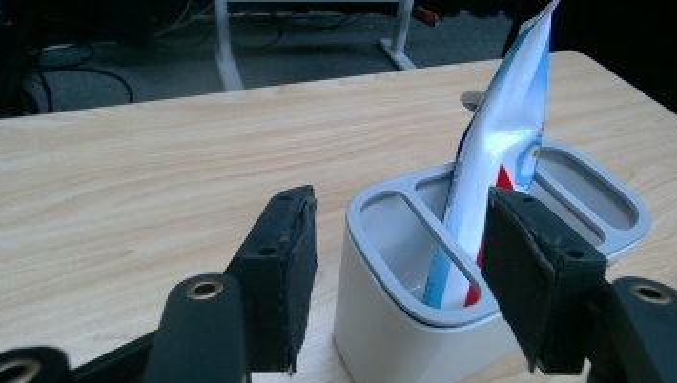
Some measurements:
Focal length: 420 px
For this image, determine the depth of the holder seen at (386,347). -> 181 millimeters
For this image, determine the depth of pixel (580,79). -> 536 millimeters
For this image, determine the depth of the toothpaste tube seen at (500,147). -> 190 millimeters
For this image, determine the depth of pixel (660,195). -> 387 millimeters
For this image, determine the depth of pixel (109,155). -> 352 millimeters
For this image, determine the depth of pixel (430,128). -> 423 millimeters
